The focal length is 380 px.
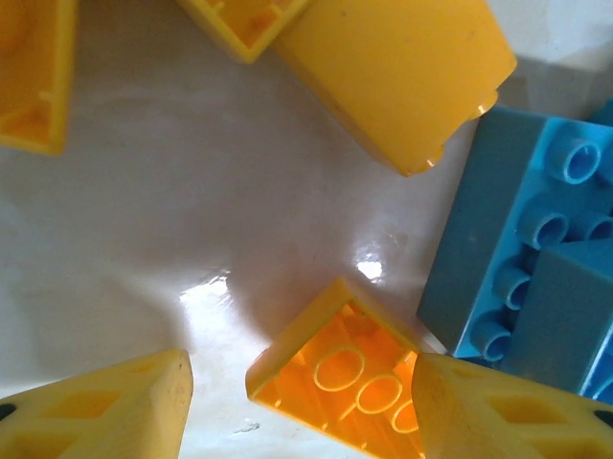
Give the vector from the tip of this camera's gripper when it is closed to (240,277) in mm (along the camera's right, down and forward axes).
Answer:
(-16, -23, 1)

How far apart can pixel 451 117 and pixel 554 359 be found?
58mm

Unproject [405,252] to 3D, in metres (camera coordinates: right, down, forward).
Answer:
(0.030, 0.006, 0.106)

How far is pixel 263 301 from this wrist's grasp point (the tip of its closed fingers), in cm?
2.0

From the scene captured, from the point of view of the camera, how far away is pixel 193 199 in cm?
8.3

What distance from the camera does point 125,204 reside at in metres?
0.080

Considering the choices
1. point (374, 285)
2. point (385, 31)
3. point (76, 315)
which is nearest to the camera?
point (385, 31)

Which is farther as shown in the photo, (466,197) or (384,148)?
(466,197)

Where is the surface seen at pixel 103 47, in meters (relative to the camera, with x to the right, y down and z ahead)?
(-0.035, -0.034, 0.067)

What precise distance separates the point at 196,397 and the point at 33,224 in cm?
6.3

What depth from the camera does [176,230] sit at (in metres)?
0.085

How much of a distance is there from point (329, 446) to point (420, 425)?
0.184ft

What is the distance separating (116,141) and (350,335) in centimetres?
6.9

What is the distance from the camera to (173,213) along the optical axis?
0.274 feet

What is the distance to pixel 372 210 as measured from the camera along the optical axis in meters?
0.097

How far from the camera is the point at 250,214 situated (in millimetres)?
89

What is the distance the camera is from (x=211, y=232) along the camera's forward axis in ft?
0.288

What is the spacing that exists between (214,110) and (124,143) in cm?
1.9

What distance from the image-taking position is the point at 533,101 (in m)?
0.096

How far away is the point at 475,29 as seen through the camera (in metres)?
0.068

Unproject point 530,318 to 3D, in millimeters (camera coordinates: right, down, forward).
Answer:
(55, 21, 89)

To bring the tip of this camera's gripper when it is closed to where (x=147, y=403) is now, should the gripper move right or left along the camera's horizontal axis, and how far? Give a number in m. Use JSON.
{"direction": "left", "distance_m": 0.029}

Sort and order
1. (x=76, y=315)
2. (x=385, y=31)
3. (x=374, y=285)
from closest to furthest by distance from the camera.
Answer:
(x=385, y=31), (x=76, y=315), (x=374, y=285)

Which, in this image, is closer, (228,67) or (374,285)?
(228,67)

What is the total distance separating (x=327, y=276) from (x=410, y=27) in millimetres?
61

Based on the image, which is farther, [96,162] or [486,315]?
[486,315]

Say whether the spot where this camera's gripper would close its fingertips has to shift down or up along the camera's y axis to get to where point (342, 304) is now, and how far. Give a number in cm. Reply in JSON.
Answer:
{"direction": "up", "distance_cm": 1.7}
